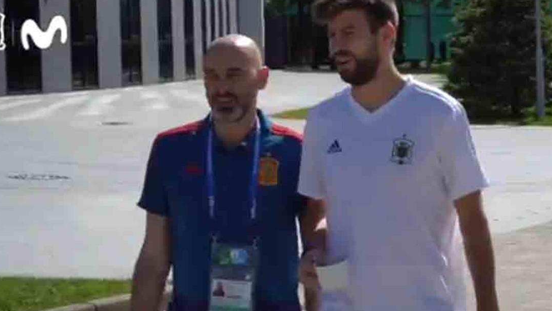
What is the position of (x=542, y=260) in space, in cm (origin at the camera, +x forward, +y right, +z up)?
(1221, 240, -94)

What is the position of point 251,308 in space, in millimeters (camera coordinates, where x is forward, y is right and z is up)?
(4319, -77, -488)

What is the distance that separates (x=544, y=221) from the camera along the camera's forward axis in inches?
592

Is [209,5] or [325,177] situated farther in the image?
[209,5]

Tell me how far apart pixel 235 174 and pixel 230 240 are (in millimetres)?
213

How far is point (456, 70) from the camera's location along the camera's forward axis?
3460 cm

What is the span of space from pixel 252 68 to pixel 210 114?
224 millimetres

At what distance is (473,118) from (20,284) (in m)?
25.0

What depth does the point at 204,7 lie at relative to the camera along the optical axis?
202 feet

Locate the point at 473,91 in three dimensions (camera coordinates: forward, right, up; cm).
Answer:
(3470, 506, 163)

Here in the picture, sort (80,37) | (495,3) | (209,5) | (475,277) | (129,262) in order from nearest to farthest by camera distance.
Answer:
(475,277) → (129,262) → (495,3) → (80,37) → (209,5)

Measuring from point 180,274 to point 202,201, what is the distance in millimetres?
258

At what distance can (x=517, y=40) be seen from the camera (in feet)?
112

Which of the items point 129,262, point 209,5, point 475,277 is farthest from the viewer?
point 209,5

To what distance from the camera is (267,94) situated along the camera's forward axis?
45630 millimetres

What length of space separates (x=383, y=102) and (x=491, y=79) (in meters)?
30.7

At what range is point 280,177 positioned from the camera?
14.4 feet

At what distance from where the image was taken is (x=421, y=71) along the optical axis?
227 feet

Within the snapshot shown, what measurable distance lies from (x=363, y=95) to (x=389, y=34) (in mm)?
194

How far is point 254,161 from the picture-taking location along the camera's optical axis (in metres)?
4.37

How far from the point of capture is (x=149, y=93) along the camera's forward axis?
4563cm

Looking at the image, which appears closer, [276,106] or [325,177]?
[325,177]

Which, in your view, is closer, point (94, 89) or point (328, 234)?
point (328, 234)
